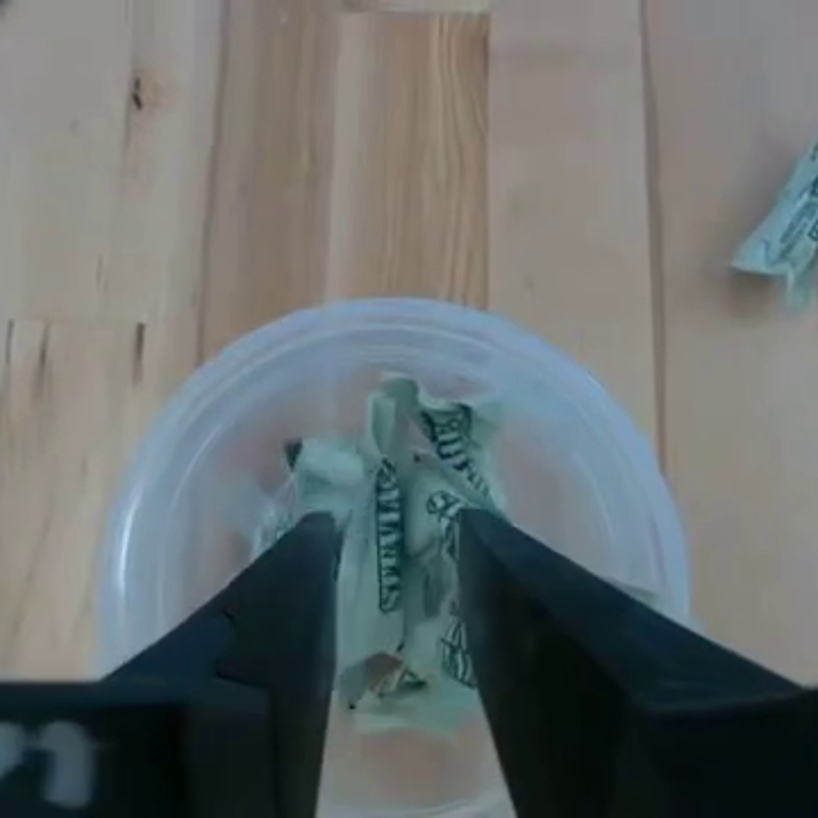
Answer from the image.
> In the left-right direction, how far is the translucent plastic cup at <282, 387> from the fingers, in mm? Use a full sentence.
For the fingers to line up with the translucent plastic cup at <282, 387>, the hand should shift 22 millimetres to the left.
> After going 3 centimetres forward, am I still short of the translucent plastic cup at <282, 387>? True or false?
True.
